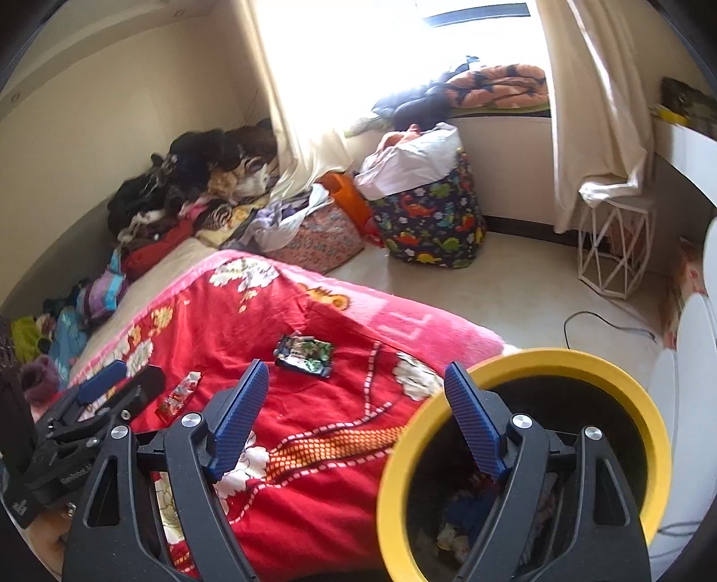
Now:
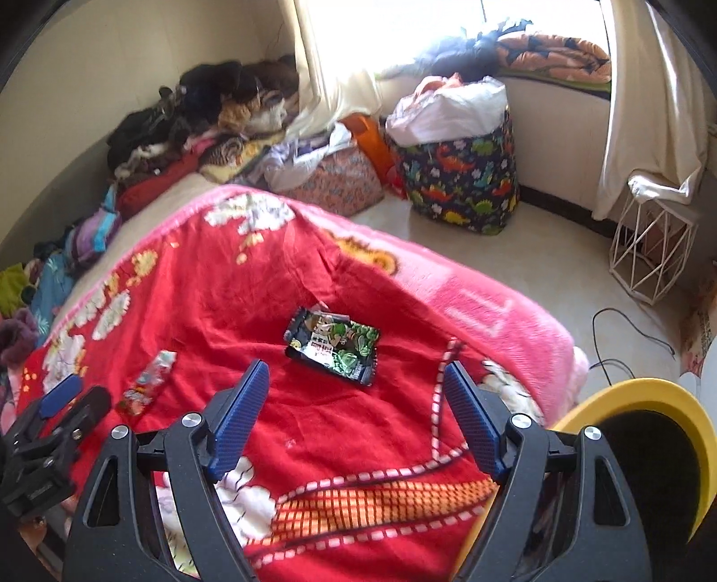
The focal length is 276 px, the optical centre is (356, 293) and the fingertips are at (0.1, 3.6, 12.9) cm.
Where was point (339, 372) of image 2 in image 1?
[309, 371]
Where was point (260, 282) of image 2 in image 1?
[257, 323]
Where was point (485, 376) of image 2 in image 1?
[398, 362]
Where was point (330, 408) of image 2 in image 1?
[303, 393]
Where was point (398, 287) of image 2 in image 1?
[344, 315]
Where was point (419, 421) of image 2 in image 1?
[358, 395]
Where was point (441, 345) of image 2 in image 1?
[370, 347]
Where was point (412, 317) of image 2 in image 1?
[352, 333]
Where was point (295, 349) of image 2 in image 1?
[281, 359]
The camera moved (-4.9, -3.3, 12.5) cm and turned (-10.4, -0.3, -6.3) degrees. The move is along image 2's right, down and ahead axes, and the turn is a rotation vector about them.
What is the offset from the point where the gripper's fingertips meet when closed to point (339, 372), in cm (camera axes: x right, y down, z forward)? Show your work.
Same point in image 1: (309, 371)
Lens distortion: small
Corrected for the turn = (309, 371) rotated by (10.4, 0.3, 6.3) degrees = (307, 314)
Shift in y = 314 − 372 = -58 px
Pixels from centre = 314 − 293 = 21 px
Depth = (focal length × move down − pixels from centre × move ahead) ÷ shift = (276 × (-3.3) − 21 × 12.5) ÷ (-58) = (-910.8 − 262.5) ÷ (-58) = -1173.3 ÷ (-58) = 20.2 cm
Right of the camera = (x − centre x) × depth ÷ focal length = (339 − 356) × 20.2 ÷ 276 = -1.2 cm
Down from the camera = (y − centre y) × depth ÷ focal length = (372 − 293) × 20.2 ÷ 276 = 5.8 cm
Offset = (right, down, depth) − fingertips = (-1.2, 5.8, 20.2) − (0.1, 3.6, 12.9) = (-1.3, 2.2, 7.3) cm
Would the fingertips close on that exact spot? no
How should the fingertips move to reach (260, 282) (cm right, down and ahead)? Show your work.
Same point in image 1: (257, 323)
Lens distortion: too large to triangulate
Estimated depth ≈ 28.7 cm
Right of the camera ≈ -10.5 cm
Down from the camera ≈ -1.2 cm
Offset = (right, down, depth) − fingertips = (-10.5, -1.2, 28.7) − (0.1, 3.6, 12.9) = (-10.6, -4.8, 15.8) cm
Would the fingertips close on that exact spot? no
